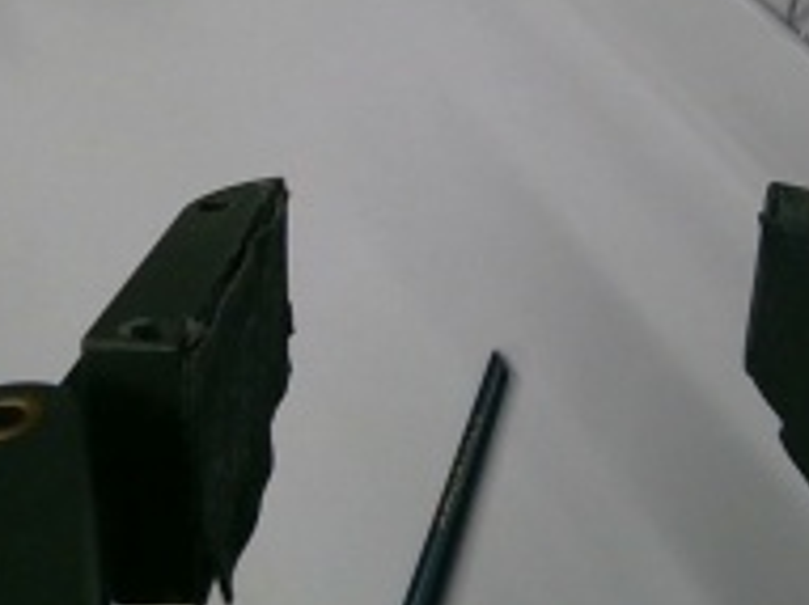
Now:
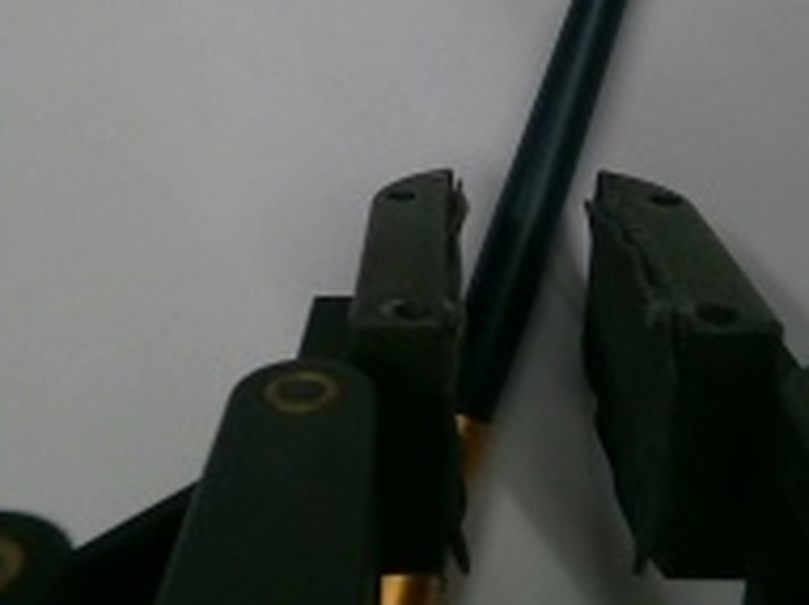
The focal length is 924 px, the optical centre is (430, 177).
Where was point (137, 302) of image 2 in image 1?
out of view
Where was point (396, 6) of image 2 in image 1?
[290, 599]
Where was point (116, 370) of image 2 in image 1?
out of view
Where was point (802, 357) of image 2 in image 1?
on the gripper
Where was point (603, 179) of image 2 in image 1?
on the gripper
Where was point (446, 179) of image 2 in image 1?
on the gripper
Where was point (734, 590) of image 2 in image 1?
on the gripper
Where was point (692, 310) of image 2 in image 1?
on the gripper
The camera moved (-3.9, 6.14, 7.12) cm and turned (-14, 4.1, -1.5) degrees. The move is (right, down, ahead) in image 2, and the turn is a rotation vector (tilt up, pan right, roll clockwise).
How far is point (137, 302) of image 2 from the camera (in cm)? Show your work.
Match in image 1: out of view, so can't triangulate
Depth by eye ~ 12.1 cm
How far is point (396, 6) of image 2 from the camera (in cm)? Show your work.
Match in image 1: (290, 599)
Lens distortion: small
With the camera's turn undone = (290, 599) rotated by (14, -4.1, 1.5) degrees = (227, 348)
Shift in y = 348 - 6 = 342 px
Pixels from centre = 348 - 177 = 171 px
Depth = (focal length * move down - pixels from centre * move ahead) / shift = (924 * 6.14 - 171 * 7.12) / 342 = (5673.36 - 1217.52) / 342 = 4455.84 / 342 = 13.0 cm
